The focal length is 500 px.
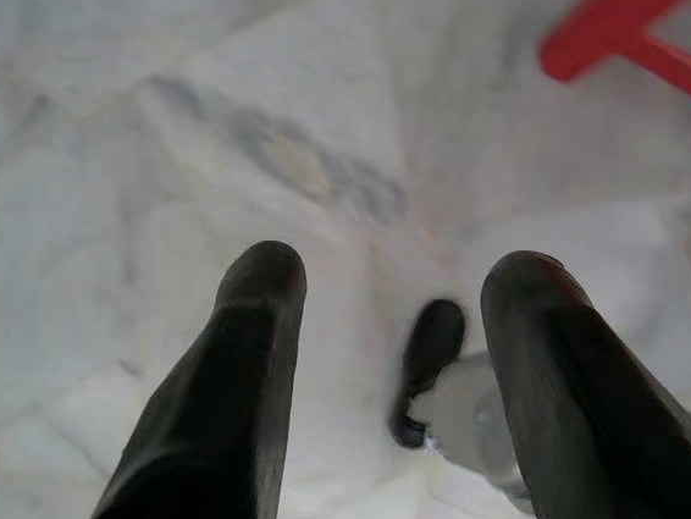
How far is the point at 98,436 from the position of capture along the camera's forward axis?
26.15 inches

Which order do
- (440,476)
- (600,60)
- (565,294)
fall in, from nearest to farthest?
(565,294) < (600,60) < (440,476)

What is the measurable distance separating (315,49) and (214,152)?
19.2 cm

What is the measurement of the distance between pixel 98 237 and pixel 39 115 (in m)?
0.190

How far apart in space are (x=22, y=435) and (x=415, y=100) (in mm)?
688

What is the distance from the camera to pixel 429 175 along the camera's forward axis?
2.137 ft

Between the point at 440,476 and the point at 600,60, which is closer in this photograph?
the point at 600,60

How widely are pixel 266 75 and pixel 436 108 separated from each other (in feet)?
0.755

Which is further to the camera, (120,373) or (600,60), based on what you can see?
(120,373)

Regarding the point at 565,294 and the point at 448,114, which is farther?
the point at 448,114

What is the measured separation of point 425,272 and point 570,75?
1.049ft

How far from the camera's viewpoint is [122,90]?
0.675 m

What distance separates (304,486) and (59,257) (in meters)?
0.446

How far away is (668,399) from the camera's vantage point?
0.208 feet

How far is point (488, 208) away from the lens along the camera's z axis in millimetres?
648

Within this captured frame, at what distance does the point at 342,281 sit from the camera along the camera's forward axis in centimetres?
65.2

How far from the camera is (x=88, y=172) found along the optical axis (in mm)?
670

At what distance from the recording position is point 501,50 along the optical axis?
0.657 m

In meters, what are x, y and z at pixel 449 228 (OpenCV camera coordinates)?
(0.137, -0.039, 0.649)

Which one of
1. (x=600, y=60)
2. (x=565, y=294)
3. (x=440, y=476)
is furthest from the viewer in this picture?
(x=440, y=476)

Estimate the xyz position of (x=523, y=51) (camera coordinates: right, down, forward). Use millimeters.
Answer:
(239, -279, 657)

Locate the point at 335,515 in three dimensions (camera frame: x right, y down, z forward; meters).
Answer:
(-0.014, 0.337, 0.648)

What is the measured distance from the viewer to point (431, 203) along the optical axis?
650 mm
